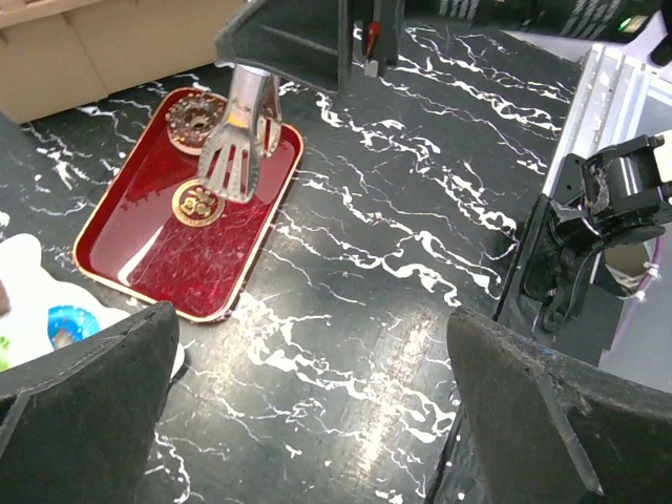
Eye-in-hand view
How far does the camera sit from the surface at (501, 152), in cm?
56.7
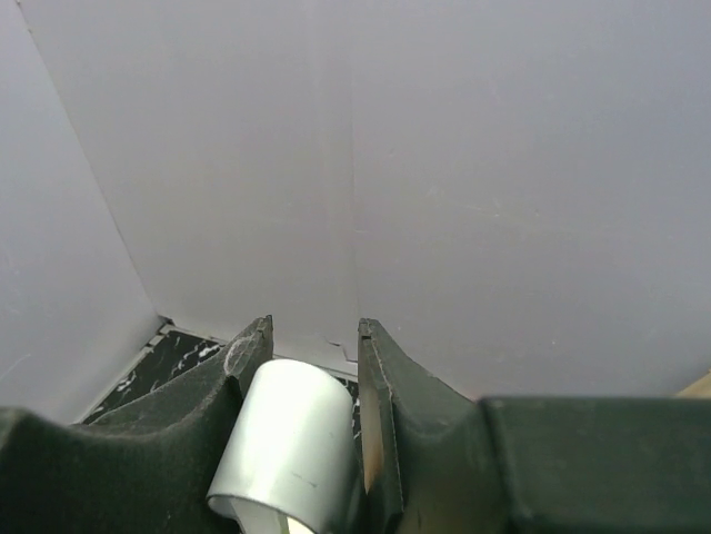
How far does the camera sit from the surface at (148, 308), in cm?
85.3
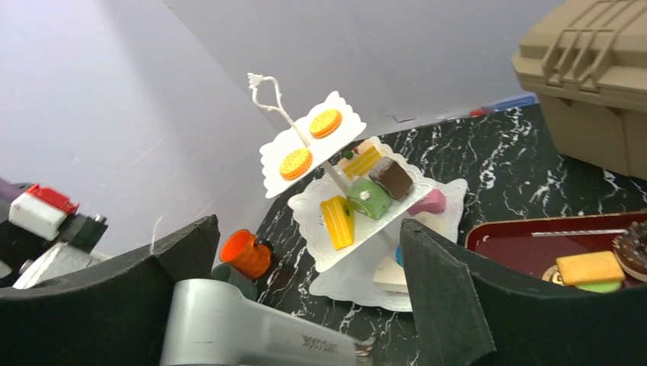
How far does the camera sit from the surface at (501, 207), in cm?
51.3
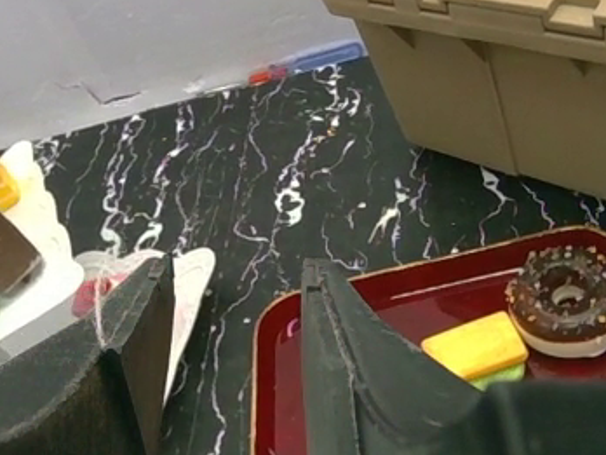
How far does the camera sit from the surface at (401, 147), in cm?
61.7
